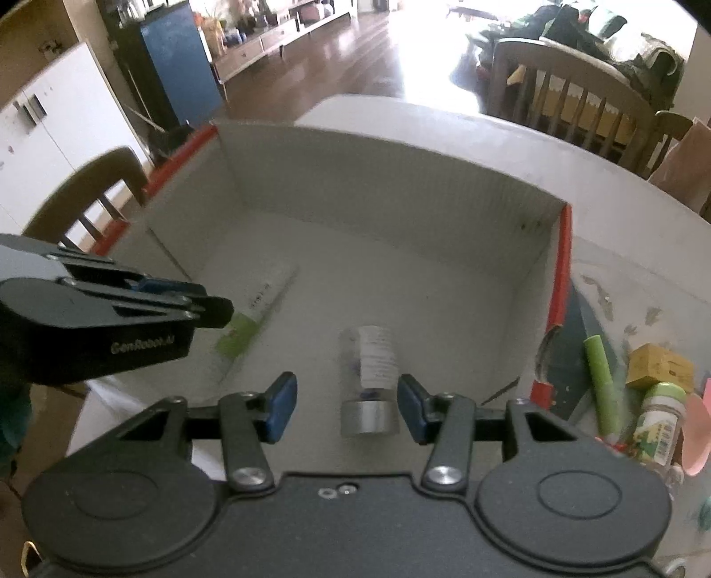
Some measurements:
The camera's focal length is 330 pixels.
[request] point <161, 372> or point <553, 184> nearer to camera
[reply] Point <161, 372>.
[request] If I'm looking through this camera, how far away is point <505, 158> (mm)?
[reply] 336 mm.
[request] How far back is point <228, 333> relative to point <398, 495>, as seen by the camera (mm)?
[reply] 203 mm.
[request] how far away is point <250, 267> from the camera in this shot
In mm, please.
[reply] 288 mm.
